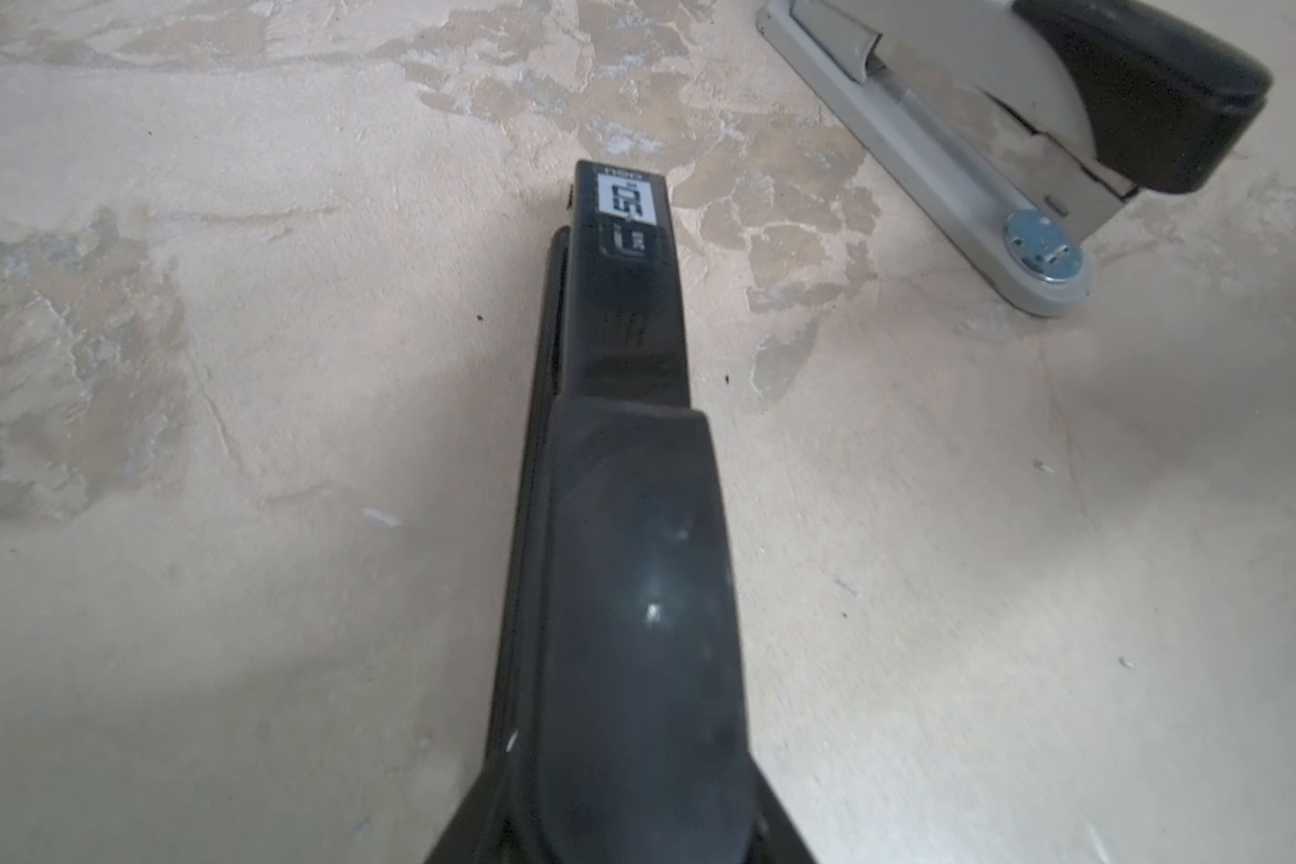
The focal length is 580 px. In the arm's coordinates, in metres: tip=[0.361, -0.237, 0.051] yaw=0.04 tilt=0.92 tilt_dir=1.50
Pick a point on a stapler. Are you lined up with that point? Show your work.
Stapler: at (1134, 98)
Spot straight below the gripper: (614, 785)
Gap right in the image ≈ 0.134 m
Gap up in the image ≈ 0.147 m
Image right, in the arm's axes = (cos(yaw), sin(yaw)) = (cos(0.04), sin(0.04)) = (0.999, 0.040)
Image up, in the arm's axes = (-sin(yaw), cos(yaw)) = (-0.040, 0.999)
Move = gap right * image right + gap up * image up = 0.134 * (0.999, 0.040) + 0.147 * (-0.040, 0.999) = (0.128, 0.152) m
Target = tip + move = (0.361, -0.237) + (0.128, 0.152) = (0.489, -0.085) m
Distance to move = sqrt(0.128^2 + 0.152^2) = 0.199 m
Lined up (within 0.02 m)? 0.199 >= 0.02, so no
